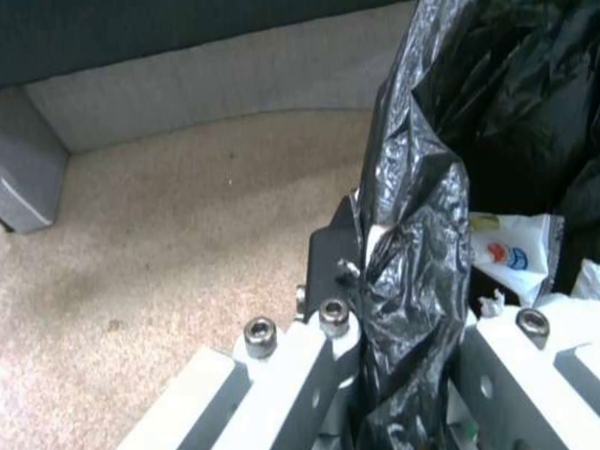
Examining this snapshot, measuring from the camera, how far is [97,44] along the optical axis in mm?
351

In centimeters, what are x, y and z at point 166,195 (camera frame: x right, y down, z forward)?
(-19.2, -3.3, 51.9)

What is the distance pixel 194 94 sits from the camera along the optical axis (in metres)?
0.537

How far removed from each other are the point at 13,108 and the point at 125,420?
1.074ft

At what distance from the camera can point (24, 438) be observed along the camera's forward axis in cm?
38.1

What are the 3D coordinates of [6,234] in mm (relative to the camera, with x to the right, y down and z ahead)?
(-417, 11, 517)

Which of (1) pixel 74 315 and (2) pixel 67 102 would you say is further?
(2) pixel 67 102

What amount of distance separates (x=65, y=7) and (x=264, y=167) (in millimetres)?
269

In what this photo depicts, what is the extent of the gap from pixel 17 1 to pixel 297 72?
323 millimetres

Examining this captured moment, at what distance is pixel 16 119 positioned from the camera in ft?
1.518

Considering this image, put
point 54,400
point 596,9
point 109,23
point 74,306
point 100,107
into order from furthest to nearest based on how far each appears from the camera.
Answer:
1. point 100,107
2. point 74,306
3. point 54,400
4. point 109,23
5. point 596,9

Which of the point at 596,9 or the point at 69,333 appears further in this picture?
the point at 69,333

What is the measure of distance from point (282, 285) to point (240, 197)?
12.9cm

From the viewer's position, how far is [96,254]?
485 millimetres

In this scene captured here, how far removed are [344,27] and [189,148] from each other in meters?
0.269

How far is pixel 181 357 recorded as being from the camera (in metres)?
0.401

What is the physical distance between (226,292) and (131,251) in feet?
0.485

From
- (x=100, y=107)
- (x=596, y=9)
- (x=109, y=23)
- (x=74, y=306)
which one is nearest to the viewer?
(x=596, y=9)

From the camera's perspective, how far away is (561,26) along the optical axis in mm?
160

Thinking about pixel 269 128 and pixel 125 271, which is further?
pixel 269 128

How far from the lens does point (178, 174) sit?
1.753 ft

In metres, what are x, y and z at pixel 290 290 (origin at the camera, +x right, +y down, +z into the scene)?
(-0.011, 0.058, 0.421)

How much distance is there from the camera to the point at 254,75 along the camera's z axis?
1.737ft
